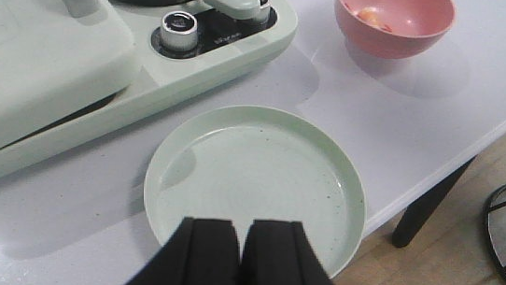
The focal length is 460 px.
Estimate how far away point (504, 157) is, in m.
1.555
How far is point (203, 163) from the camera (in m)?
0.411
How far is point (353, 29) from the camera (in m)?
0.494
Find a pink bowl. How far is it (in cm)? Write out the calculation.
Position in the image: (405, 10)
Opposite edges: (335, 11), (454, 11)
Apparent size = 454 − 335 = 119 px
Actual size ≈ 13.5 cm
Depth = focal length × actual size / apparent size = 460 × 13.5 / 119 = 52.2 cm
